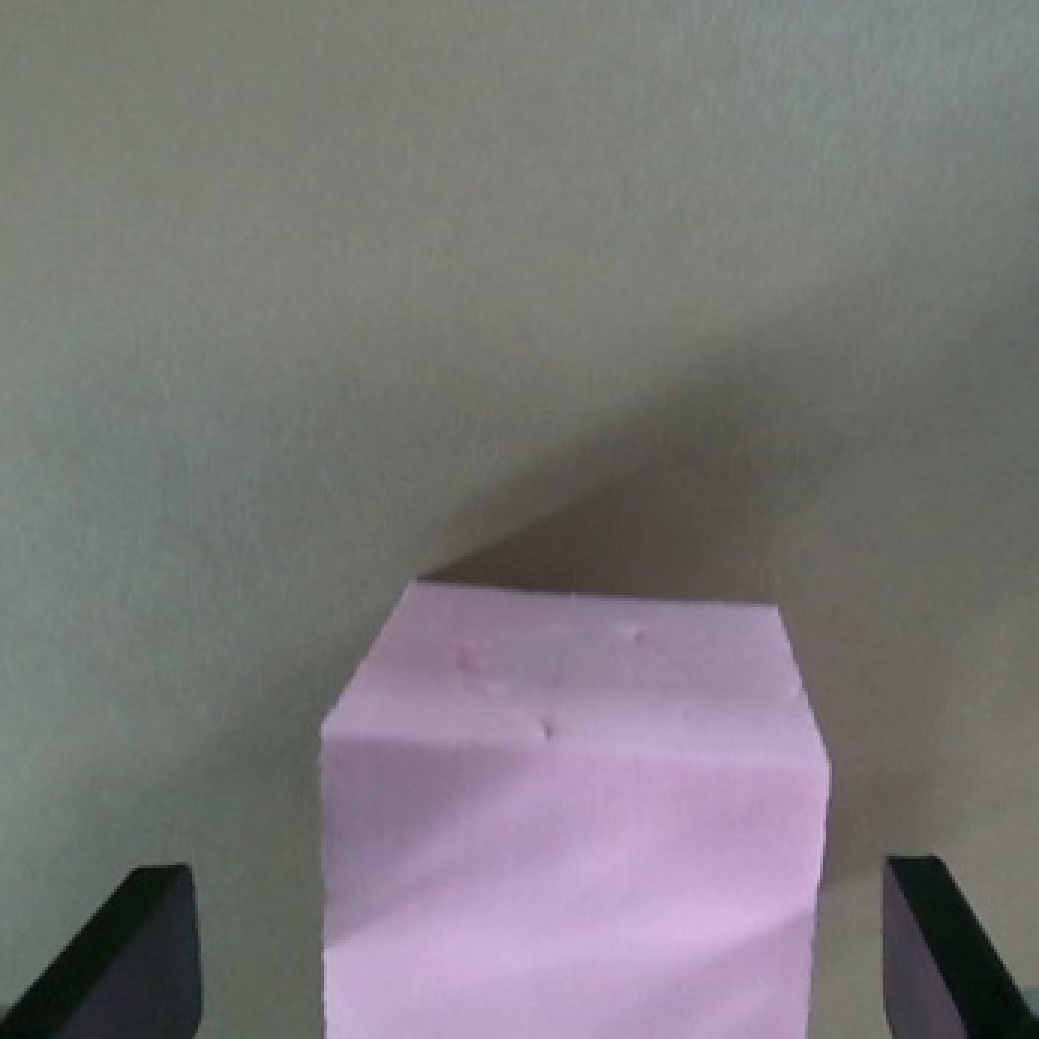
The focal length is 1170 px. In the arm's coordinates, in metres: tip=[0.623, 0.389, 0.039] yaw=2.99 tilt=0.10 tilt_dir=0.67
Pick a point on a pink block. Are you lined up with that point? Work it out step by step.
Pink block: at (581, 785)
Spot straight below the gripper: (540, 881)
Offset right in the image ≈ 0.008 m
Offset up in the image ≈ 0.026 m
Image right, in the arm's axes = (cos(yaw), sin(yaw)) = (cos(2.99), sin(2.99)) = (-0.989, 0.151)
Image up, in the arm's axes = (-sin(yaw), cos(yaw)) = (-0.151, -0.989)
Move = offset right × image right + offset up × image up = 0.008 × (-0.989, 0.151) + 0.026 × (-0.151, -0.989) = (-0.012, -0.025) m
New position = tip + move = (0.623, 0.389) + (-0.012, -0.025) = (0.611, 0.364) m
Length of the move = √((-0.012)² + (-0.025)²) = 0.028 m
Lined up (within 0.02 m)? 0.028 ≥ 0.02, so no
